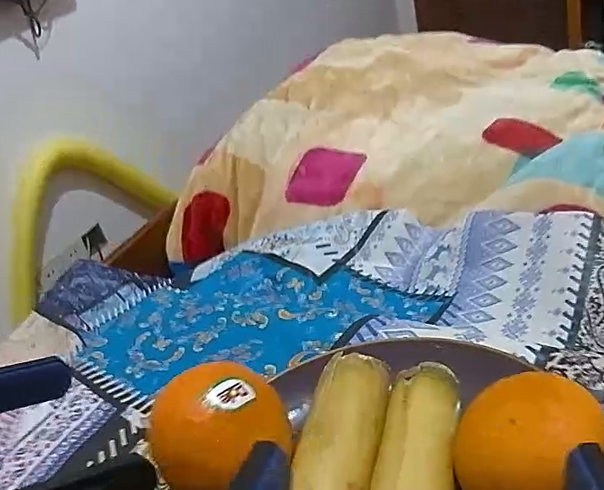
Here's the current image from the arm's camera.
(1) Check: pixel (x=283, y=209) nearer than 1.1 feet to camera? Answer in JSON.
Solution: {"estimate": false}
(2) Looking from the camera, how much further away is pixel (x=121, y=224) than pixel (x=336, y=283)? Answer in feet. Answer in JSON.
Solution: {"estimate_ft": 3.2}
(3) Estimate, in the real 3D scene, the distance from pixel (x=196, y=63) to pixel (x=352, y=442). Answer in feet. Answer in JSON.
Solution: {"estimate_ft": 5.2}
(4) Does pixel (x=190, y=150) fall at a range of less than 10 feet from the camera? Answer in JSON.
Solution: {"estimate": true}
(5) I want to know how far pixel (x=196, y=63) is from the camera. Answer in feet. Answer in JSON.
Solution: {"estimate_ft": 5.3}
